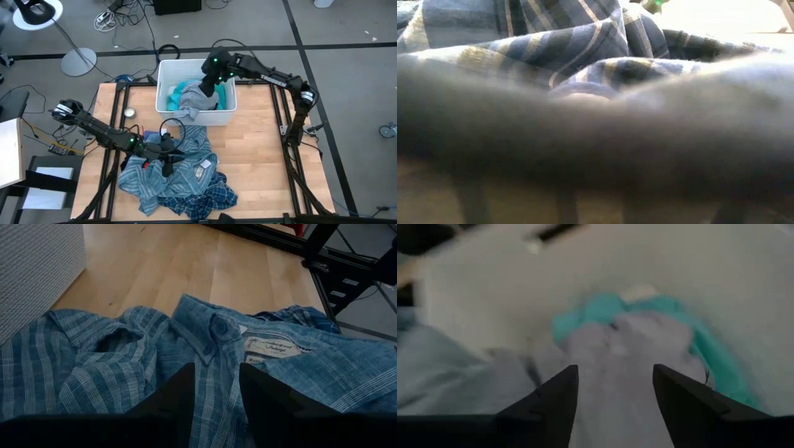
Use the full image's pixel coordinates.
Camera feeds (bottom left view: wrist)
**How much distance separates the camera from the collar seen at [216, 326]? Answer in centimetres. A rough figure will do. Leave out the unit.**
17

